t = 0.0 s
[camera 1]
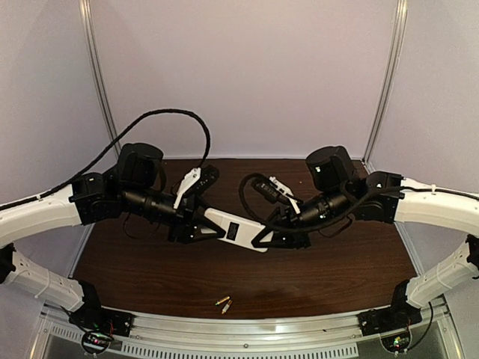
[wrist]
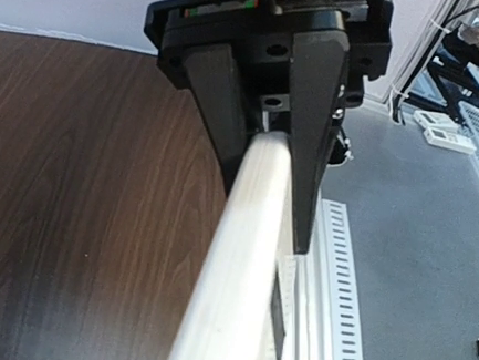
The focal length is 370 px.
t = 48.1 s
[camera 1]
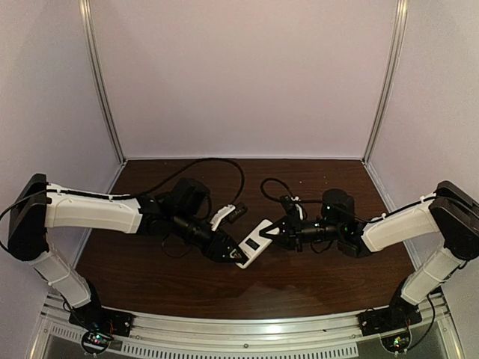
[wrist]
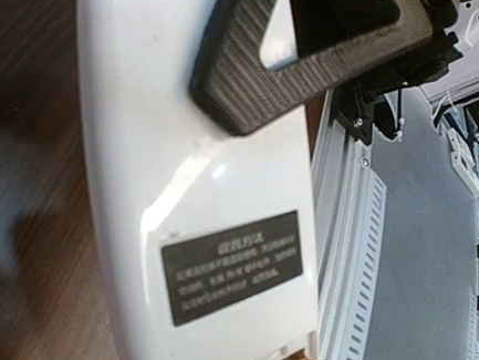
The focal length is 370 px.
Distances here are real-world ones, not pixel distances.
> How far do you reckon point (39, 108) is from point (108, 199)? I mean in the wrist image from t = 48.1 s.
In the real scene, point (39, 108) and point (108, 199) are separated by 0.174 m, point to point.
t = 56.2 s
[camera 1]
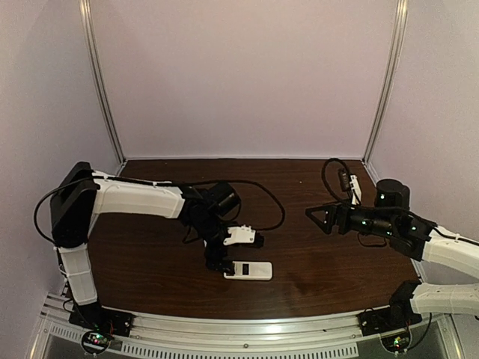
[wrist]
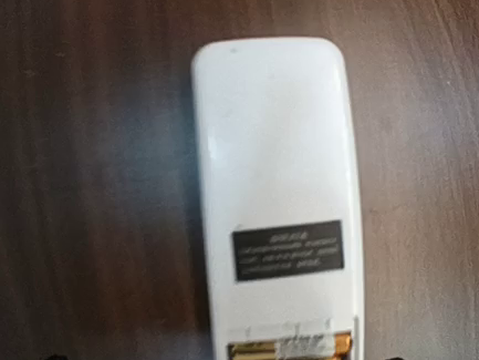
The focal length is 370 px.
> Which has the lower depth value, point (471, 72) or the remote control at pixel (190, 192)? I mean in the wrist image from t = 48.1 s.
Between point (471, 72) and the remote control at pixel (190, 192), the lens is nearest to the remote control at pixel (190, 192).
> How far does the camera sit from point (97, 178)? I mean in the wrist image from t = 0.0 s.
The distance from the camera to point (97, 178) comes out to 0.444 m.
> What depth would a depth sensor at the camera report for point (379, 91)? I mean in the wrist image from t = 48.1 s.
Point (379, 91) has a depth from the camera of 0.438 m.
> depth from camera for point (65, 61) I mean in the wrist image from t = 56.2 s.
The depth at point (65, 61) is 0.130 m.
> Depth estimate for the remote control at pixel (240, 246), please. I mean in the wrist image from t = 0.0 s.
The distance from the camera to the remote control at pixel (240, 246) comes out to 0.086 m.
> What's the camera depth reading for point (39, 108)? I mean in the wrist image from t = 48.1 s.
The range from the camera to point (39, 108) is 0.200 m.
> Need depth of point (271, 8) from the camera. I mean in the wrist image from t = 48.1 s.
The camera is separated from point (271, 8) by 0.073 m.
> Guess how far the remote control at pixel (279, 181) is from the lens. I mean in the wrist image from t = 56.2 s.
The z-distance from the camera to the remote control at pixel (279, 181) is 0.113 m.
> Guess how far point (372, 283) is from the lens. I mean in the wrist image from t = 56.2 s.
The range from the camera to point (372, 283) is 0.132 m.
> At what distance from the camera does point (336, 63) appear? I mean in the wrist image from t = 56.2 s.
The estimated depth of point (336, 63) from the camera is 0.116 m.
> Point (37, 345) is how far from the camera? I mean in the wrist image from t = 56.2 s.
Seen from the camera, point (37, 345) lies at a depth of 0.125 m.
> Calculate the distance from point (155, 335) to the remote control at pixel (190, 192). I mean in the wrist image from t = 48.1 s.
A straight line from point (155, 335) to the remote control at pixel (190, 192) would be 0.029 m long.
